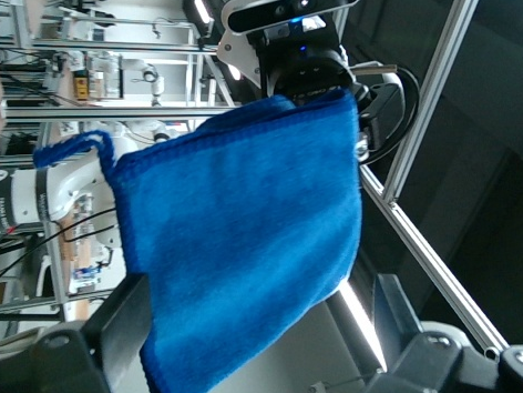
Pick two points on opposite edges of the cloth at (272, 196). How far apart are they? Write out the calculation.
True span ≈ 13.0 cm
Endpoints: (127, 270), (355, 155)
Span in the image = √((355 − 127)² + (270 − 155)²) = 255 px
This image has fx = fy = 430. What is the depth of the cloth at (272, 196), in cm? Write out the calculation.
Depth = focal length × true span / span in the image = 430 × 13.0 / 255 = 21.9 cm
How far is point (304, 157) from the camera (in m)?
0.226
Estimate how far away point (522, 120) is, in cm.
253.6
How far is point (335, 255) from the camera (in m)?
0.261
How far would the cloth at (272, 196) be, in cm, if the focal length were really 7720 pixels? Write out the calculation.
Depth = focal length × true span / span in the image = 7720 × 13.0 / 255 = 393.6 cm
